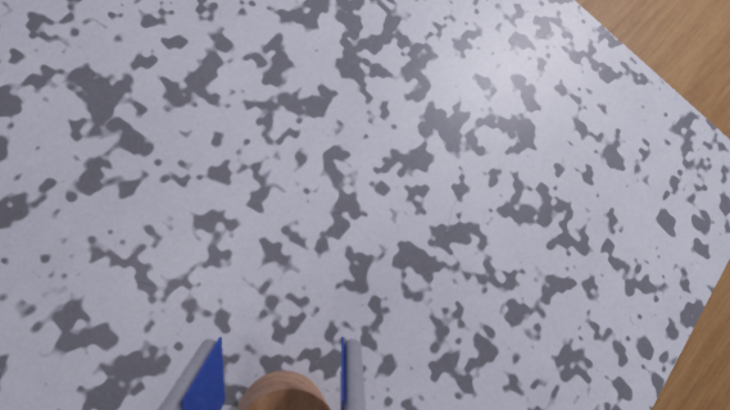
**I'd like the distance from the camera to the spot at [277, 64]. Answer in mm. Digits only.**
164

**From where this photo was taken, how far away is the spot at [285, 229] in mm? Digits only.**
153

**Tell me if the spot at [400, 255] is nearer to the camera than 300 mm.**
Yes

**what depth is the spot at [19, 264] at
Answer in mm. Digits only.**
132

